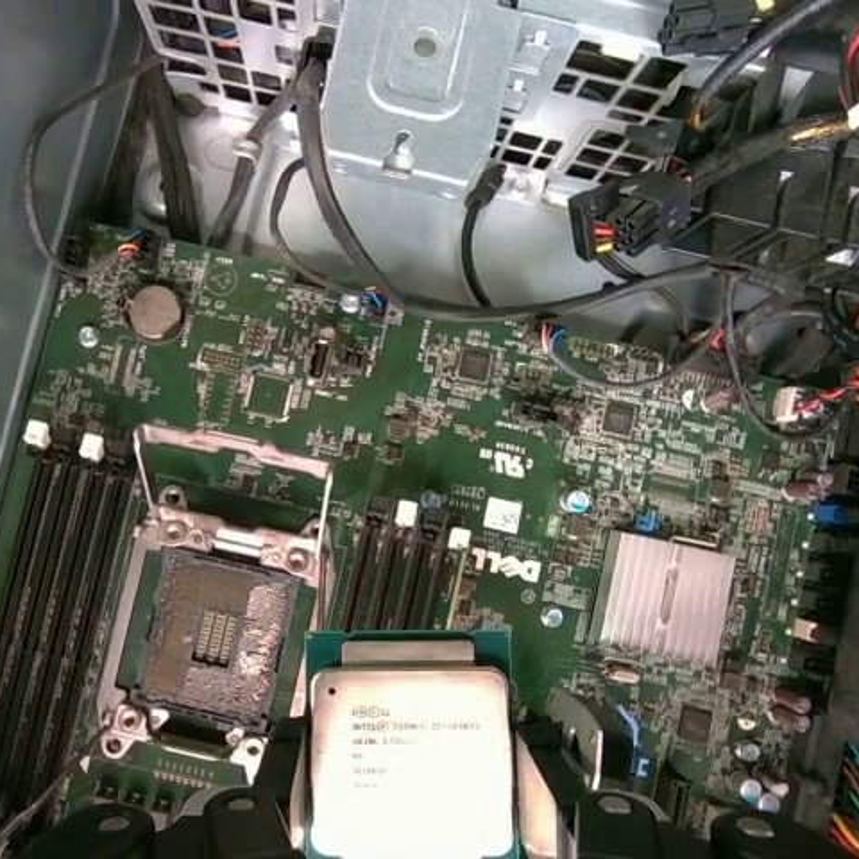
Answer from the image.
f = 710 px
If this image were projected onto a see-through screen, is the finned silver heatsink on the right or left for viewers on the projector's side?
right

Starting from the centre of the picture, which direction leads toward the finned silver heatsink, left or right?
right

